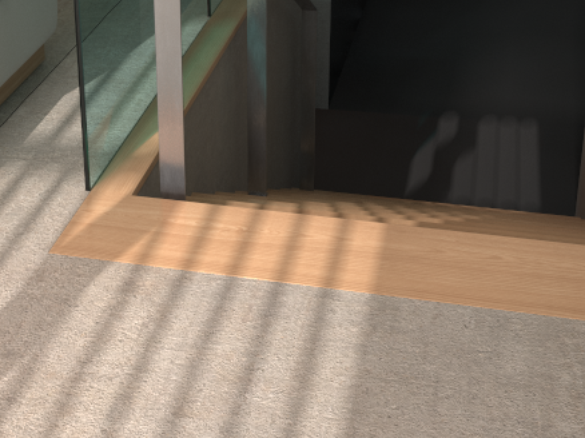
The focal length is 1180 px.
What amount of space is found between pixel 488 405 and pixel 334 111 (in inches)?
192

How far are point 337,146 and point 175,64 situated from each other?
3801mm

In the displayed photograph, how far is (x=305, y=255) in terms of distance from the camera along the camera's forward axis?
2.88 meters

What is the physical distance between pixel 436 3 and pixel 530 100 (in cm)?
182

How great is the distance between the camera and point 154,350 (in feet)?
8.31

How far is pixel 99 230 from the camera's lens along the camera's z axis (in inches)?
116

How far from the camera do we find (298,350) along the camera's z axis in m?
2.55

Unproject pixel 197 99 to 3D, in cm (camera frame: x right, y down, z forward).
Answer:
(-30, -38, 376)

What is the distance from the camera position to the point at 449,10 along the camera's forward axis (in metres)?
8.78

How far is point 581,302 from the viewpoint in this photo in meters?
2.74

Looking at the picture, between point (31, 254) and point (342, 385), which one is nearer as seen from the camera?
point (342, 385)

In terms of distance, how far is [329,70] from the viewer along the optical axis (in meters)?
7.09

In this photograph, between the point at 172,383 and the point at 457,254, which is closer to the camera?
the point at 172,383

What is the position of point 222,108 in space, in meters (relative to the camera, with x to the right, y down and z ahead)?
(-0.25, -0.39, 4.16)

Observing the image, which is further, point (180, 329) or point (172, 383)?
point (180, 329)

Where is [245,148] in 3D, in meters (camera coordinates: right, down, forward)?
(-0.19, -0.27, 4.66)

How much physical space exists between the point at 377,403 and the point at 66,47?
2.10 metres

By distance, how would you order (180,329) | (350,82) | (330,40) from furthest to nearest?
1. (350,82)
2. (330,40)
3. (180,329)

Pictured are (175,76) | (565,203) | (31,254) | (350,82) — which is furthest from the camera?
(350,82)

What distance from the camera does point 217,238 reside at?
2.94 m

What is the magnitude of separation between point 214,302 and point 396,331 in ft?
1.32

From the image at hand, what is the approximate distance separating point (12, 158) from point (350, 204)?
156 centimetres

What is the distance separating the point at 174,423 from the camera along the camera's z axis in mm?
2335
